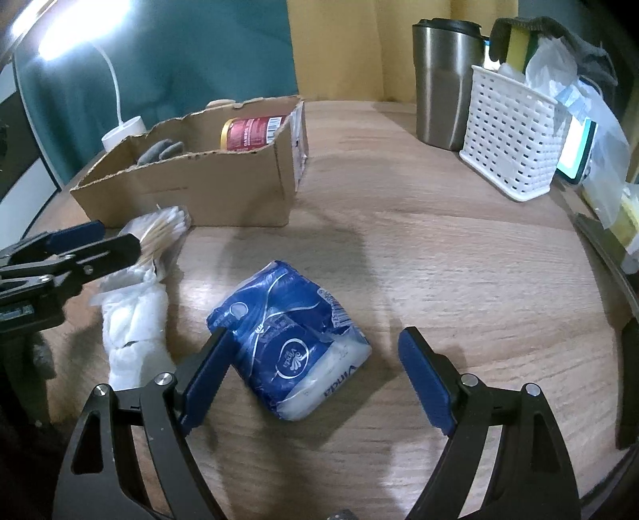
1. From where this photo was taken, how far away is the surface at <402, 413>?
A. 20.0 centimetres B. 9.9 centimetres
B. 9.9 centimetres
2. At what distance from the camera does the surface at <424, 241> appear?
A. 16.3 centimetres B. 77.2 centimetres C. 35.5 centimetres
A. 16.3 centimetres
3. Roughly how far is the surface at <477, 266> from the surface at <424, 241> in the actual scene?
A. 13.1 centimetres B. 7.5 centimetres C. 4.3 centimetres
C. 4.3 centimetres
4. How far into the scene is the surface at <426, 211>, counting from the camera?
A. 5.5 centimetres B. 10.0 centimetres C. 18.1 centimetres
C. 18.1 centimetres
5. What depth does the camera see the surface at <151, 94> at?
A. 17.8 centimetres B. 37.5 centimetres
B. 37.5 centimetres
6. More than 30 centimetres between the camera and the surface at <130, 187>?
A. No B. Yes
A. No
